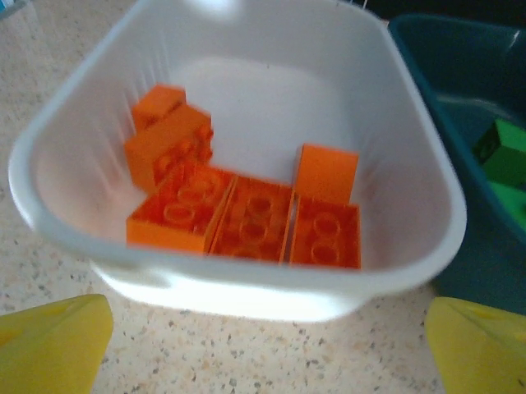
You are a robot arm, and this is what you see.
### Where does the green brick at (499, 151) sit relative to the end effector, in its frame, along all three axes, in mm?
151 mm right, 5 mm up, 134 mm forward

### The gripper must shift which way to line up with the orange brick at (325, 238), left or right?
right

### How far does the TCP still need to travel forward to reach the level of the orange brick at (325, 238), in mm?
approx. 59 mm

